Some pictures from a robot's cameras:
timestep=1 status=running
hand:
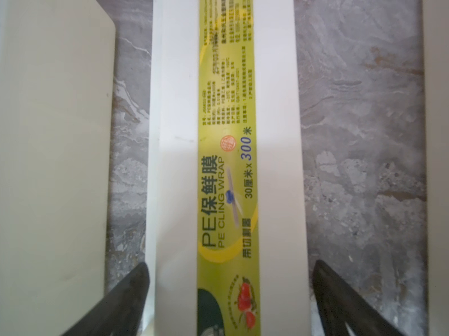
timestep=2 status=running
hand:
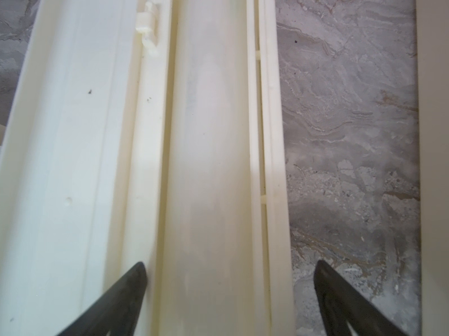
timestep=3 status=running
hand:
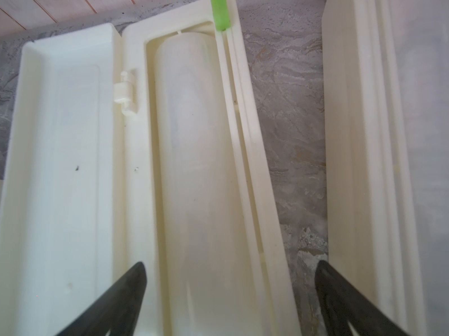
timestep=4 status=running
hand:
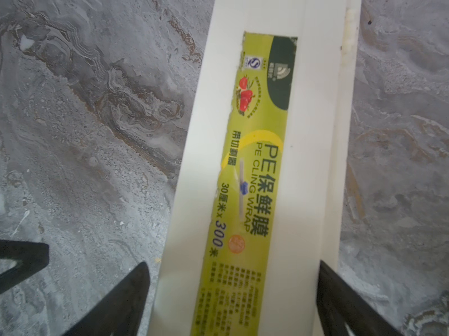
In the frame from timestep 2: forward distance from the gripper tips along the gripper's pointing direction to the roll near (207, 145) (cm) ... 4.5
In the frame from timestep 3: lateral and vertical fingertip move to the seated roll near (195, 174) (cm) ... left 2.4; up 3.1
